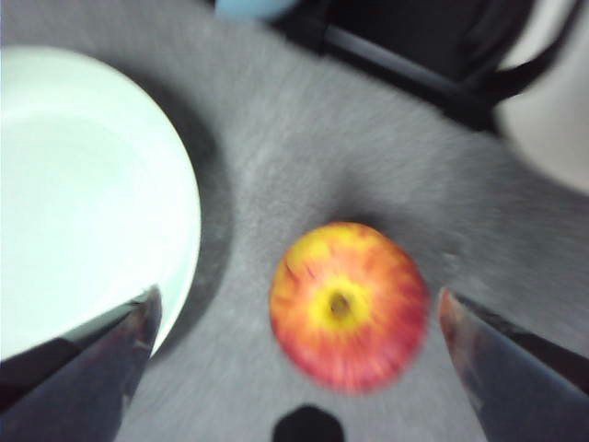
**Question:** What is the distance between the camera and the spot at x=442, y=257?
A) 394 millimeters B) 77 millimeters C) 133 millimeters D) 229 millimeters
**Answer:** D) 229 millimeters

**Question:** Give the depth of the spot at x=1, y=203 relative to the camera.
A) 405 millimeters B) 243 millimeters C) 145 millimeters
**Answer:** B) 243 millimeters

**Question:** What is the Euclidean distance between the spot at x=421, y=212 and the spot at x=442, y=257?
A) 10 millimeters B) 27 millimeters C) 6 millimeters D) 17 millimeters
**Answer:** B) 27 millimeters

